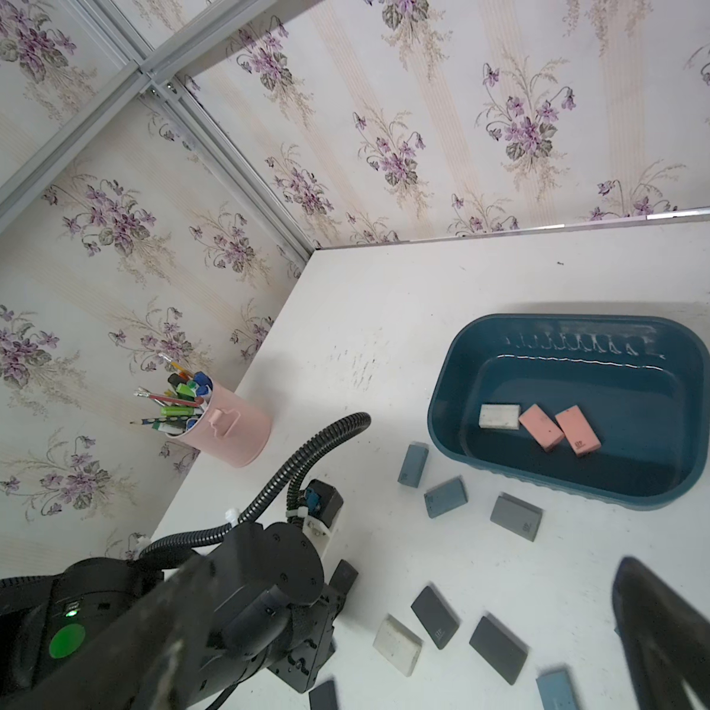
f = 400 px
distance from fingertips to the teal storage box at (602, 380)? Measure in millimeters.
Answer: 388
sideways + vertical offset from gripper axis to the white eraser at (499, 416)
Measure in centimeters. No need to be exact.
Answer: 10 to the right / 17 down
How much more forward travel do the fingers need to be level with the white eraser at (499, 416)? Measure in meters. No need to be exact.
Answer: 0.31
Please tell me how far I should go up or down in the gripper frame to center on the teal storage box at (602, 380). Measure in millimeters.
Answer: 125 down
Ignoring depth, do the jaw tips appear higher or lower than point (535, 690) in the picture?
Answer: higher
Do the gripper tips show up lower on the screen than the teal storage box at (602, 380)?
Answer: yes
